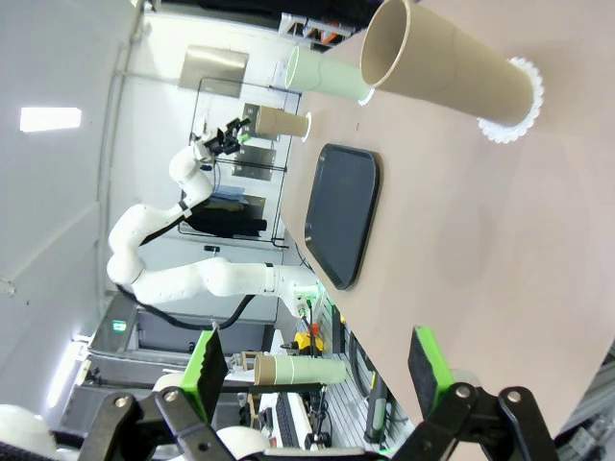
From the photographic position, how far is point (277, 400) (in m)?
1.311

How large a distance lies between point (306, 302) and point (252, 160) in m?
3.406

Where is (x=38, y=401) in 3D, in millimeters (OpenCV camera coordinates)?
(-2502, 1504, 2263)

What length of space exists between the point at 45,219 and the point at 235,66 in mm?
2821

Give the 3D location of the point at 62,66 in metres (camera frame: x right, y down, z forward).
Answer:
(-2.023, -1.434, 2.090)

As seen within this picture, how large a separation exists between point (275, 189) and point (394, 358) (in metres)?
4.106

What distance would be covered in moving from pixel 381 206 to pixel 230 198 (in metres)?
3.903

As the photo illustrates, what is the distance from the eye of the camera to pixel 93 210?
11.692 feet

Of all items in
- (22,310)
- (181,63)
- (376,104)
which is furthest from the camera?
(181,63)

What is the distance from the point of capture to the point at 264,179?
437.0 cm

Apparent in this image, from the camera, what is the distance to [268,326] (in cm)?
502.6

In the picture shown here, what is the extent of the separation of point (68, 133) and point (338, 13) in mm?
2555

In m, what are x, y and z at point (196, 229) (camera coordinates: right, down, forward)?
(-1.438, -0.145, 4.323)

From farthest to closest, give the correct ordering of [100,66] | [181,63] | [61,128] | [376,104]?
[181,63], [100,66], [61,128], [376,104]

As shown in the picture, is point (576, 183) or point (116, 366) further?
point (116, 366)

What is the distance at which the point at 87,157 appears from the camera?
10.290 feet

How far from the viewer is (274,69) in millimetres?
3993

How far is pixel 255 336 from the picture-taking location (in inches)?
198.31

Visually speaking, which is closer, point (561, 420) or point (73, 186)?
point (561, 420)

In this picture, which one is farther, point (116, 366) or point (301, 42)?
point (301, 42)

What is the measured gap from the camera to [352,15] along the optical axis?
83.14 inches

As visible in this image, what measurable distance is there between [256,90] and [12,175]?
3.035 metres

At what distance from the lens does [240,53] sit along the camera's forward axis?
3.833 m
